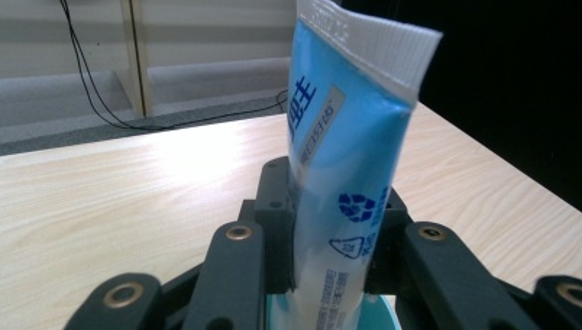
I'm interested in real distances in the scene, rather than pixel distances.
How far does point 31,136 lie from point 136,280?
1.503 m

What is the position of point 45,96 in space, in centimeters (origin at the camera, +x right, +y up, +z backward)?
(-110.0, 30.8, -138.6)

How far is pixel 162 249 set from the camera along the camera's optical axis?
0.840 ft

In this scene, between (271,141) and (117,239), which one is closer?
(117,239)

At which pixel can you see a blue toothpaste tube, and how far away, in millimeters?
(343, 157), 62 millimeters

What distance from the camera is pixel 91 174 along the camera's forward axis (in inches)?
11.85

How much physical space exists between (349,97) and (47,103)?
1.707 meters

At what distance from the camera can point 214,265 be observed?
6.2 centimetres

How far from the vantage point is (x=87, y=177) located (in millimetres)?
297

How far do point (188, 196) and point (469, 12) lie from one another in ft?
3.899

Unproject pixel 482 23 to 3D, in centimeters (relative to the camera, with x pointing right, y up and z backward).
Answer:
(64.3, 47.4, -105.0)

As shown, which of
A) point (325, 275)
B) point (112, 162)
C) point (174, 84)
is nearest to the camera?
point (325, 275)

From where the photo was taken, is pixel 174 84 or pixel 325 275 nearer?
pixel 325 275

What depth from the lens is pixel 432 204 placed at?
1.190ft

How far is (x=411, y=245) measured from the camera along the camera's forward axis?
0.230 feet

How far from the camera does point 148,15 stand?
1189 mm

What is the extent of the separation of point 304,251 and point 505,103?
48.19 inches

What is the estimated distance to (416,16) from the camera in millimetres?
1251
